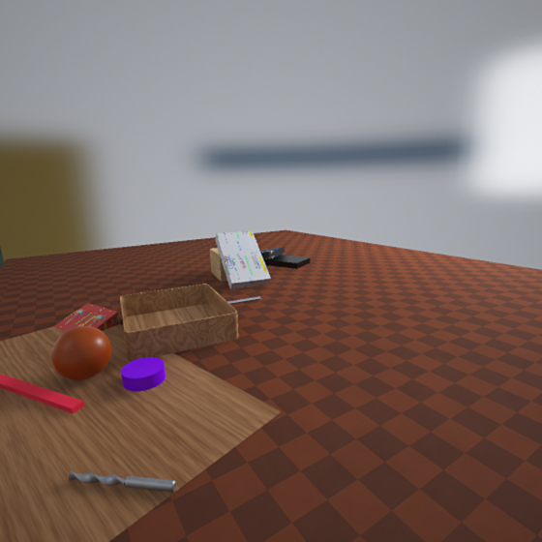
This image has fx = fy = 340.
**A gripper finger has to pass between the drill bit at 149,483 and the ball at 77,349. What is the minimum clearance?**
around 0.123 m

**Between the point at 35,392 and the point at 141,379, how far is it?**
around 0.104 m

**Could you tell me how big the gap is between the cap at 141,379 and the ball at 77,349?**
around 0.021 m

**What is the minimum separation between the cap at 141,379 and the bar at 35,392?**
around 0.039 m

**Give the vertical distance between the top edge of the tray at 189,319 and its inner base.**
around 0.036 m

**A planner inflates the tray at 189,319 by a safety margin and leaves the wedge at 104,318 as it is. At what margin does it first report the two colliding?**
around 0.005 m

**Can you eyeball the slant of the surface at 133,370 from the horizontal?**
around 0°

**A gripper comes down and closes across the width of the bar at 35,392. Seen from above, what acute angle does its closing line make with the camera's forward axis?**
around 24°

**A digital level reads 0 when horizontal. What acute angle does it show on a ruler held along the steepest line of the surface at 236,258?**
around 39°

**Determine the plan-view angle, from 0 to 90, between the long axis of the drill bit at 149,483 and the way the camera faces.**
around 82°

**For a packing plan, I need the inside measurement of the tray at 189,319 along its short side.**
around 0.137 m

